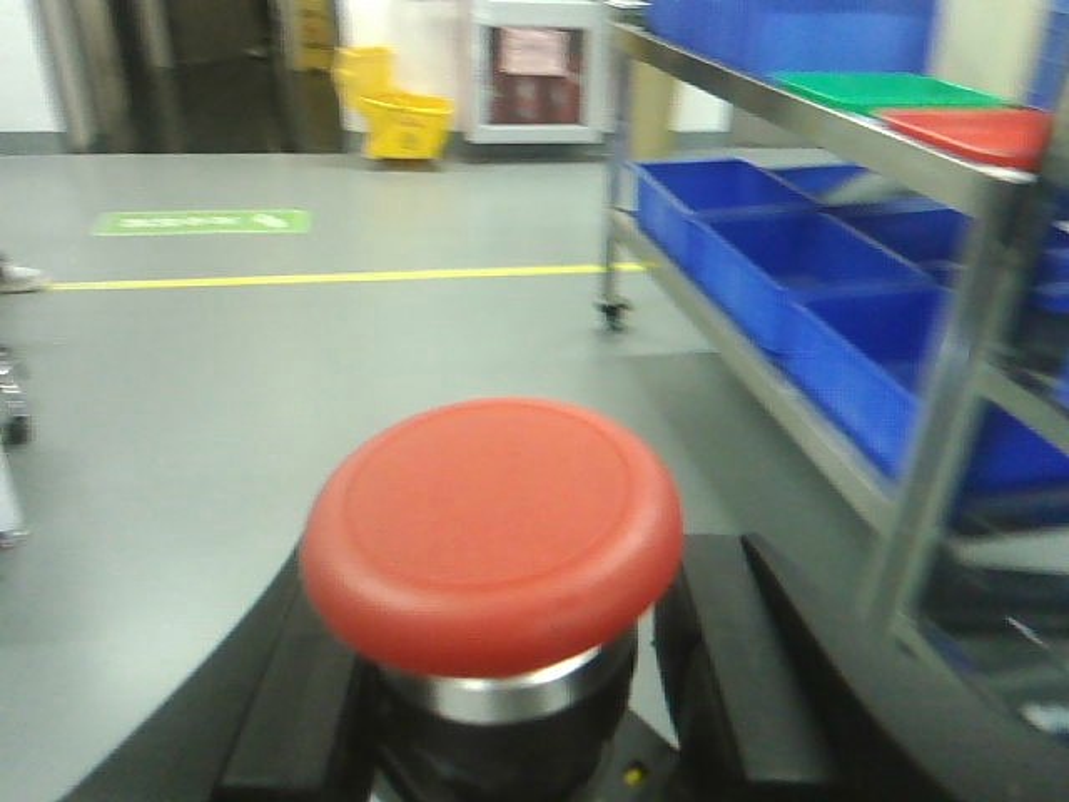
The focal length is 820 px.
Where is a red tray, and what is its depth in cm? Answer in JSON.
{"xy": [986, 132], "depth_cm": 112.9}
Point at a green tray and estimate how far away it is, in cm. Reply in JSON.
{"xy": [869, 87], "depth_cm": 150.5}
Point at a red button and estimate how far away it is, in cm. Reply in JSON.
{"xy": [493, 523], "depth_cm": 8.6}
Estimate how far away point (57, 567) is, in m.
1.60
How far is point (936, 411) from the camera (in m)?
1.09
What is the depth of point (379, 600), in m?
0.08
